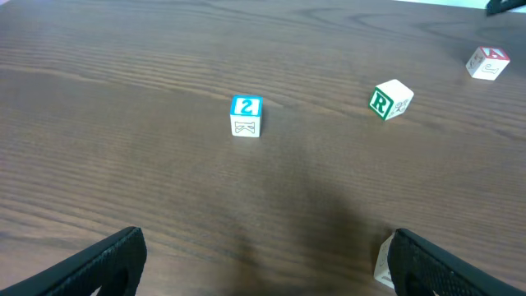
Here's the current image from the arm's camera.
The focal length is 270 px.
[request] Tell me the horizontal and vertical moves to align the end effector with the block at (488, 62). A rough figure will do. Answer in a sentence.
[reply] Getting the TCP in line with the block at (488, 62) takes 285 millimeters to the right and 23 millimeters up.
[request] Say how far the tool tip is from the cube at (247, 104). A rough figure will do. Answer in a sentence.
[reply] The gap between the jaw tips and the cube at (247, 104) is about 187 millimeters.
[request] Tell me how far into the scene the block at (488, 62) sits, measured from the camera. A rough figure will do. Answer in a sentence.
[reply] The block at (488, 62) has a depth from the camera of 337 millimeters.
